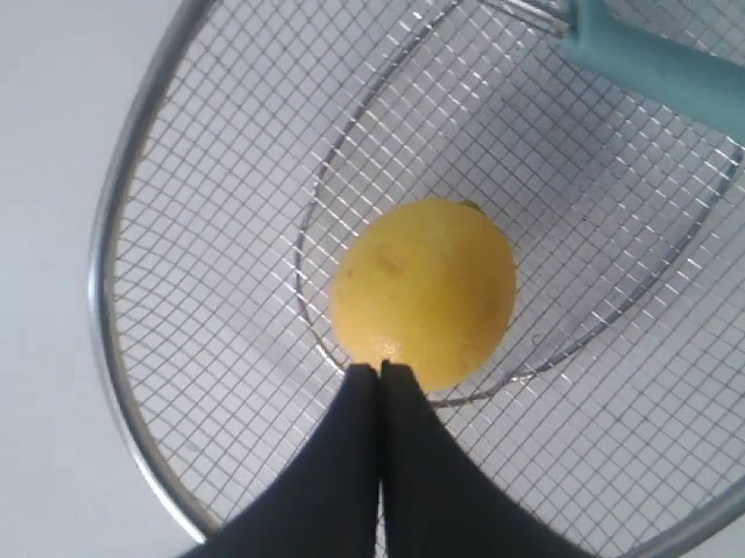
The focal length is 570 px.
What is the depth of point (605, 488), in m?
0.23
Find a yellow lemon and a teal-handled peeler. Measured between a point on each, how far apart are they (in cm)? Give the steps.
Yellow lemon: pixel (425, 292), depth ≈ 16.1 cm
Teal-handled peeler: pixel (664, 64), depth ≈ 18.4 cm
Gap in the image plane ≈ 10.6 cm
Depth gap = 18.4 − 16.1 = 2.3 cm
Distance = √(gap in the image plane² + depth gap²) = √(10.6² + 2.3²) = 10.8 cm
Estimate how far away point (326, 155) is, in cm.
21.6
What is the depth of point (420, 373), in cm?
16.8
